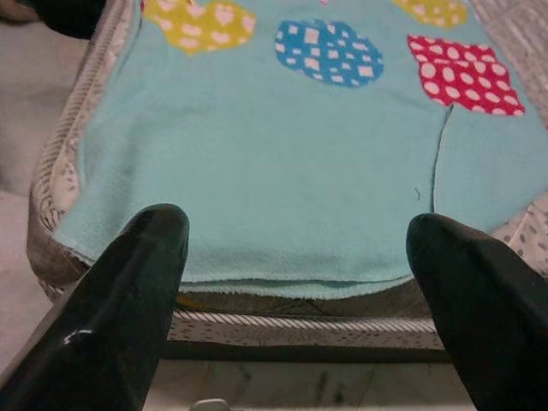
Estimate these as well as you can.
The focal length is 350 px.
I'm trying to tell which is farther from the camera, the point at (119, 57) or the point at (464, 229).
The point at (119, 57).
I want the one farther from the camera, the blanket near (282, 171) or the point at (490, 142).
The point at (490, 142).
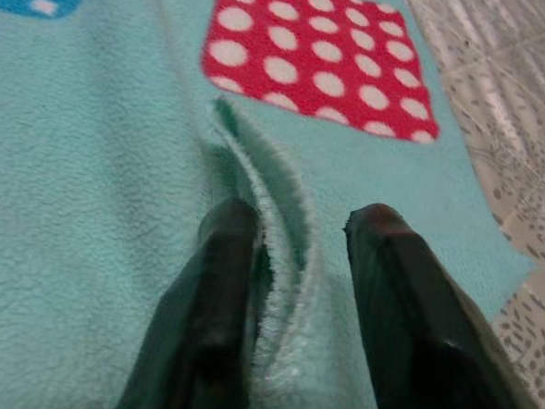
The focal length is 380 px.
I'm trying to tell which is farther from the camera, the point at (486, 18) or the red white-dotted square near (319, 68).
The point at (486, 18).
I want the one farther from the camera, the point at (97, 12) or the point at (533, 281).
The point at (533, 281).
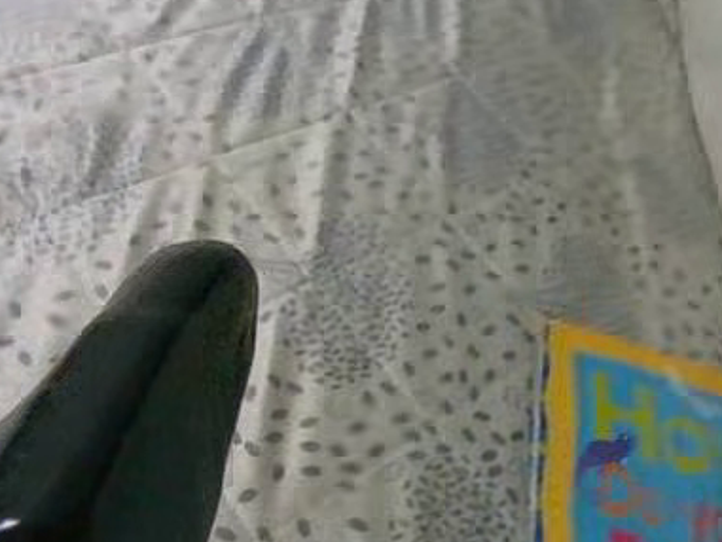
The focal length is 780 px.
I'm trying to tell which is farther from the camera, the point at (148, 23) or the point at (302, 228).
The point at (148, 23).
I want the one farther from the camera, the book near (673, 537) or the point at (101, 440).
The book near (673, 537).
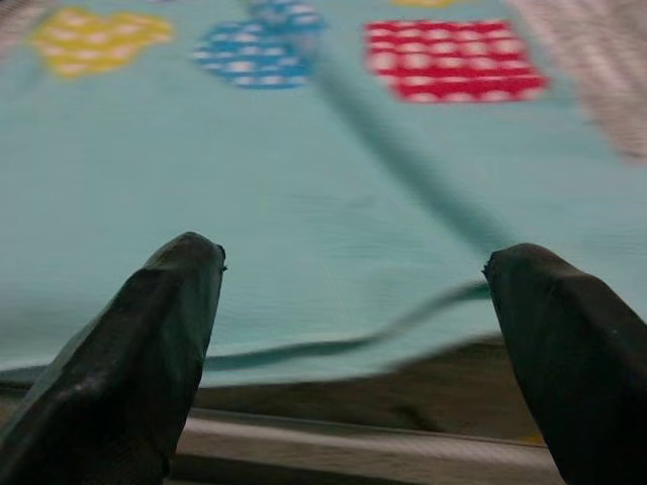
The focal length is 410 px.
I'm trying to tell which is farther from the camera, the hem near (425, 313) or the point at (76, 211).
The point at (76, 211).
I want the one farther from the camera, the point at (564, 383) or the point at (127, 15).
The point at (127, 15).
